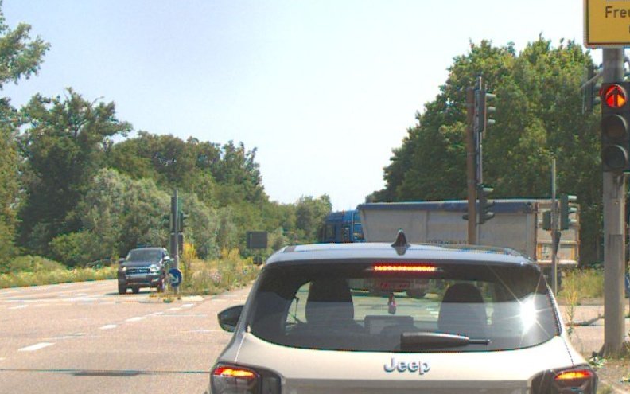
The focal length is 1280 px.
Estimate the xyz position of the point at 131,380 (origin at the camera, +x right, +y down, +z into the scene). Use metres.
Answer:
(-2.16, 2.08, 15.31)

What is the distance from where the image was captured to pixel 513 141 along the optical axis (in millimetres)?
70110

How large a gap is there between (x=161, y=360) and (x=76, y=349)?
228 centimetres

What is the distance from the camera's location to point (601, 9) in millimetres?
16635

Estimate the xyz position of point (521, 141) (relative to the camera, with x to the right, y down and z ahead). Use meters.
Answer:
(11.10, -2.87, 68.54)

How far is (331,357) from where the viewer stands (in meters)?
4.93

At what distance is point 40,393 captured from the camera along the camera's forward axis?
13.8 metres

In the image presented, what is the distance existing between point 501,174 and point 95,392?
2251 inches

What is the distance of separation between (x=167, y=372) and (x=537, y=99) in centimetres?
5560

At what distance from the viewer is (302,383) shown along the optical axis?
4927 millimetres

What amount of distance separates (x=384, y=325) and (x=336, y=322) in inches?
96.7

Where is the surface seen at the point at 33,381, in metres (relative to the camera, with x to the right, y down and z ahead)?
(-3.25, 2.04, 15.07)

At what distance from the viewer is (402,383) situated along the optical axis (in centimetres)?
488

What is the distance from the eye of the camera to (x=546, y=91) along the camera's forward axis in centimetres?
6978

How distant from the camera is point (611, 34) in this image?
16632 mm

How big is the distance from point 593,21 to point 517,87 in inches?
2121

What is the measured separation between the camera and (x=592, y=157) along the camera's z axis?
62991 mm
